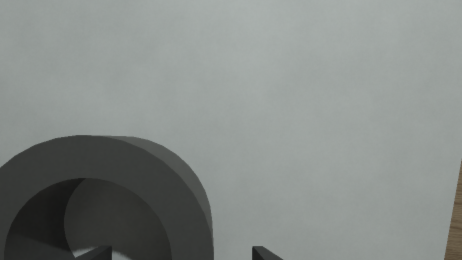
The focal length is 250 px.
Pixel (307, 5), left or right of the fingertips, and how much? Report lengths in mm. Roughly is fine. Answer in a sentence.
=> My estimate is 75 mm to the right.
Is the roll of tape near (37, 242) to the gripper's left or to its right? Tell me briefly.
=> Left.
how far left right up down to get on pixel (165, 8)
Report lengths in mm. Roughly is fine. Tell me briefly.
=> Roughly 11 mm to the left and 144 mm up.
